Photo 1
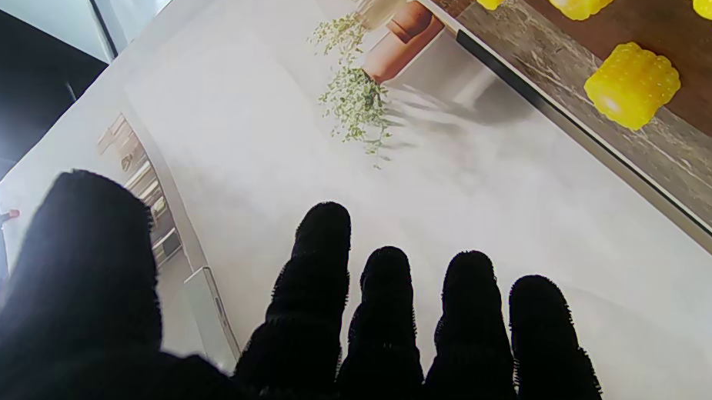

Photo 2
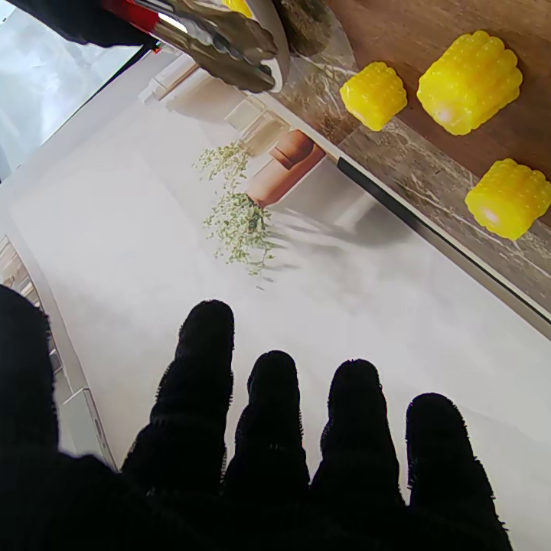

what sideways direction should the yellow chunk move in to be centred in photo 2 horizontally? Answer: Left
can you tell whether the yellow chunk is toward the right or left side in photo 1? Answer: Right
